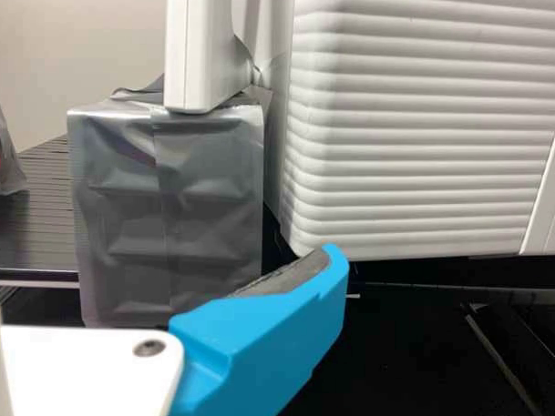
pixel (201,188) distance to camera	205 mm
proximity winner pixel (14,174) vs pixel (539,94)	pixel (539,94)
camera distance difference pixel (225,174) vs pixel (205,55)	28 mm
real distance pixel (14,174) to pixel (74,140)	222 mm
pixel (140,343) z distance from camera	67 mm
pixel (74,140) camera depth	200 mm
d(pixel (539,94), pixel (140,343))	198 mm
